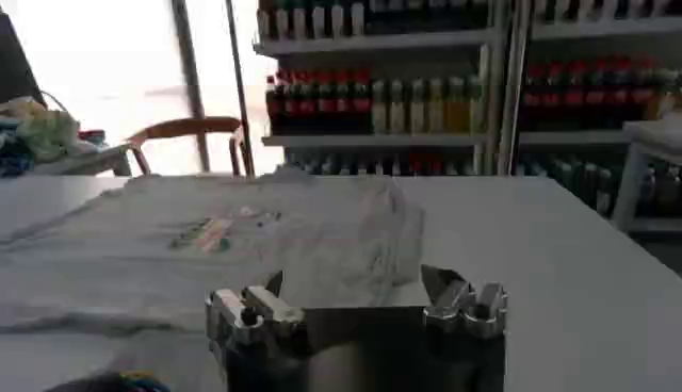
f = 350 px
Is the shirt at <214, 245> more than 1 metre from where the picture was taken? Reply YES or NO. NO.
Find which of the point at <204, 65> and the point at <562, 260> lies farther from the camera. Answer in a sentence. I think the point at <204, 65>.
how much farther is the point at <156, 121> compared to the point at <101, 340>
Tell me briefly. Something like 1.888 metres.
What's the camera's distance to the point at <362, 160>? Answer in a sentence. It's 1.584 metres away.
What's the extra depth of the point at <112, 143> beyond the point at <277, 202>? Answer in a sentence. The point at <112, 143> sits 0.590 metres further back.
